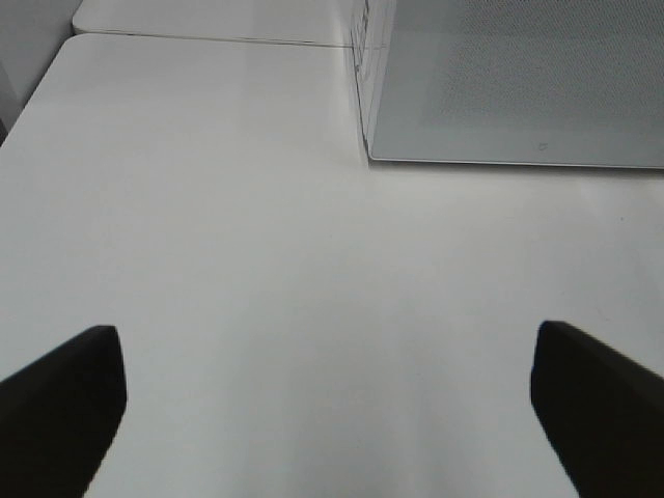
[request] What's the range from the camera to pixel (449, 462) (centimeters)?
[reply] 30.7 centimeters.
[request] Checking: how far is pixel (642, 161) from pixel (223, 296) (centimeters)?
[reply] 40.9 centimeters.
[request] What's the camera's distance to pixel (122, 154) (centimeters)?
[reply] 48.7 centimeters.
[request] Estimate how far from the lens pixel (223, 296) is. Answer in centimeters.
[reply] 37.8 centimeters.
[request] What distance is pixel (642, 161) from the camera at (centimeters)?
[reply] 49.2 centimeters.
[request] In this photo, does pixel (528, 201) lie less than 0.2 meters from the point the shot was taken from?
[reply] No.
